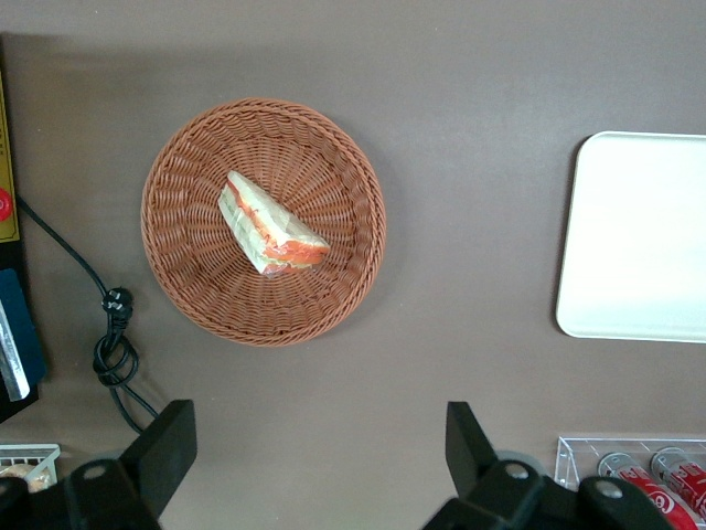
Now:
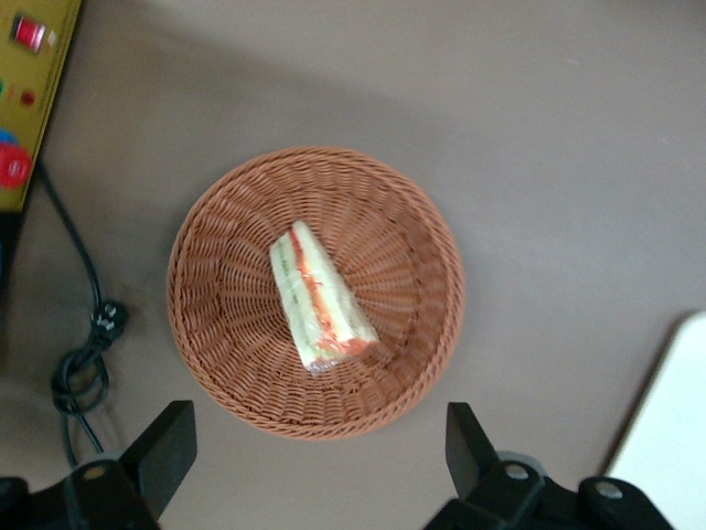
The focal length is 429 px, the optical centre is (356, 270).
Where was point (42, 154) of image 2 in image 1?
[18, 190]
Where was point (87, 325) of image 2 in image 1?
[103, 314]
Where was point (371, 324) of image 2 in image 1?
[318, 235]
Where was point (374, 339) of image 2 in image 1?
[322, 244]
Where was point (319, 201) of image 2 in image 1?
[243, 151]
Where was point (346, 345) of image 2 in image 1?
[286, 246]
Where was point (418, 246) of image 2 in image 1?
[334, 159]
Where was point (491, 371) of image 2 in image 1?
[434, 244]
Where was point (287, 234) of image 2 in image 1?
[226, 185]
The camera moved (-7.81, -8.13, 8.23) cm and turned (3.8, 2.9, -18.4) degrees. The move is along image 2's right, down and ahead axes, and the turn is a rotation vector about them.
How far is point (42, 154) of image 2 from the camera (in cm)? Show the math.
Same point in image 1: (18, 190)
Lens distortion: small
Corrected for the turn = (18, 190) rotated by (-3.8, -2.9, 18.4) degrees = (28, 108)
Shift in y = 108 - 154 = -46 px
Pixels from centre = 108 - 270 = -162 px
Depth = (focal length × move down - pixels from centre × move ahead) / shift = (429 × (-8.13) - (-162) × 8.23) / (-46) = (-3487.77 - (-1333.26)) / (-46) = -2154.51 / (-46) = 46.8 cm
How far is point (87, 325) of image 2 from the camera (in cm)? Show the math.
Same point in image 1: (103, 314)
Lens distortion: small
Corrected for the turn = (103, 314) rotated by (-3.8, -2.9, 18.4) degrees = (67, 255)
Shift in y = 255 - 325 = -70 px
Pixels from centre = 255 - 270 = -15 px
Depth = (focal length × move down - pixels from centre × move ahead) / shift = (429 × (-8.13) - (-15) × 8.23) / (-70) = (-3487.77 - (-123.45)) / (-70) = -3364.32 / (-70) = 48.1 cm
